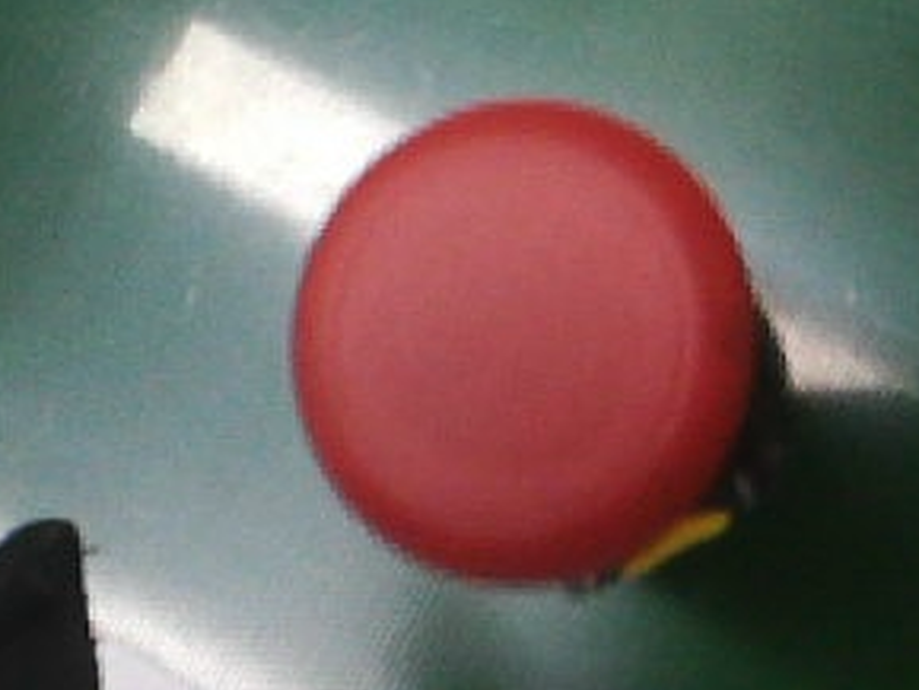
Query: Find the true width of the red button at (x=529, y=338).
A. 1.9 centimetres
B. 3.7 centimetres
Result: B. 3.7 centimetres
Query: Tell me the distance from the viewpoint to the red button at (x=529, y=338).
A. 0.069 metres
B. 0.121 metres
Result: B. 0.121 metres
